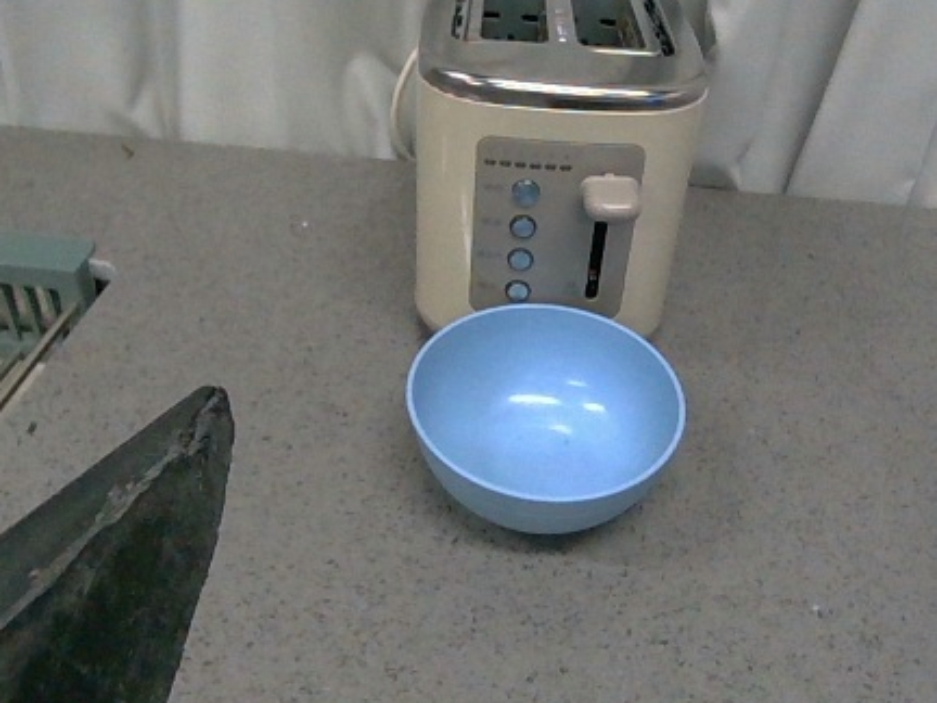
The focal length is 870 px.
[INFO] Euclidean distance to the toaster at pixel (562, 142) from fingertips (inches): 13.1
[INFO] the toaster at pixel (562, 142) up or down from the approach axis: down
